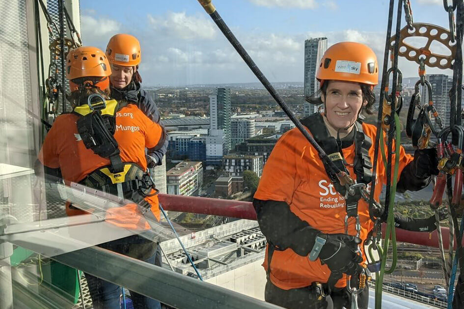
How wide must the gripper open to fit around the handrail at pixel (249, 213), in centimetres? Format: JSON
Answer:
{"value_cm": 8}
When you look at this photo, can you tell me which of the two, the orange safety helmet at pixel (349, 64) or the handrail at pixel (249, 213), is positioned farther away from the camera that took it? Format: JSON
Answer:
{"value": "handrail"}
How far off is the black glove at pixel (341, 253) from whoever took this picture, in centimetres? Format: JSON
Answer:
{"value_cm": 241}
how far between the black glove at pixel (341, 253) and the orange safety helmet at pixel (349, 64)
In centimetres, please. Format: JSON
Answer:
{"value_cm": 69}
